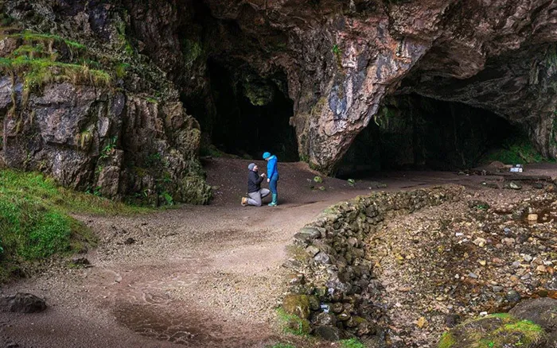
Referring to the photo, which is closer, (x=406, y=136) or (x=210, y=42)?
(x=210, y=42)

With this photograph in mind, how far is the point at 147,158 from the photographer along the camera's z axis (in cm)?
1426

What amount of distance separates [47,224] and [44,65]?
6.37 metres

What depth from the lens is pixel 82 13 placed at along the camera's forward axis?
1669 centimetres

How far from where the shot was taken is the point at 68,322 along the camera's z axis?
5.52 metres

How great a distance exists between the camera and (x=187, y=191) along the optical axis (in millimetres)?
14594

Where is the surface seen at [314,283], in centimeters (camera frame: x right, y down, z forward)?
(69, 207, 788)

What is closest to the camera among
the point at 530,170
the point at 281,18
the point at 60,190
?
the point at 60,190

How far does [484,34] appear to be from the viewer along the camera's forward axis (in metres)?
19.1

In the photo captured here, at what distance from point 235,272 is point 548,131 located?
93.7 feet

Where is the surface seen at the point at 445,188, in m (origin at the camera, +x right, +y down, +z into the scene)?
(7.71, 0.68, 19.14)

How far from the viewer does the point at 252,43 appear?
24234 mm

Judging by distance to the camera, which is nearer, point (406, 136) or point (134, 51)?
point (134, 51)

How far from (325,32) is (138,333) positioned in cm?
1823

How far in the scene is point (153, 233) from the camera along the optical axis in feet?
33.7

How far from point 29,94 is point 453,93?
24.9 meters

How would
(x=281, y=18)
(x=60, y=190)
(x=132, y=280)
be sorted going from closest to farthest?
(x=132, y=280) → (x=60, y=190) → (x=281, y=18)

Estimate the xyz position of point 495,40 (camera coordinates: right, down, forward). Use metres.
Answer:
(10.41, -6.40, 19.97)

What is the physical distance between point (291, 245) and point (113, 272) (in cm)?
386

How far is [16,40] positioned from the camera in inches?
522

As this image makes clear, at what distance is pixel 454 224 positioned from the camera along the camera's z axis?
44.5 ft

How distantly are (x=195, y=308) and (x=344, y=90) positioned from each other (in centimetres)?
1645
